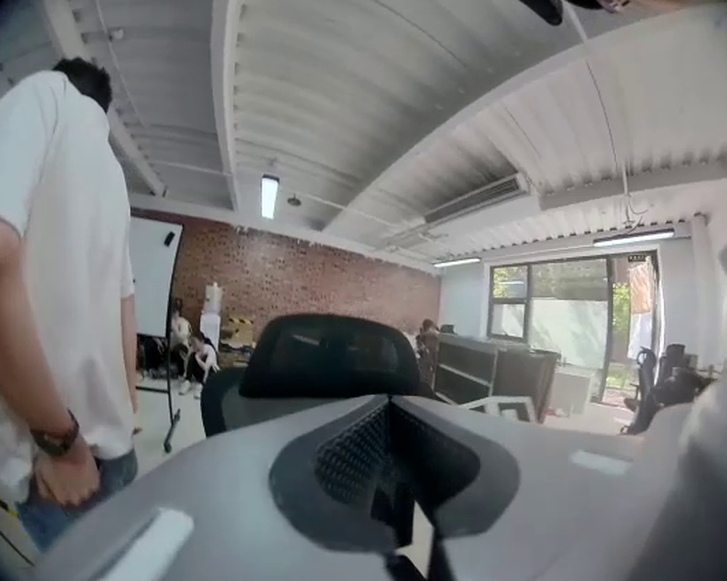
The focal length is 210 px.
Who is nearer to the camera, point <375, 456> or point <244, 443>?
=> point <244, 443>
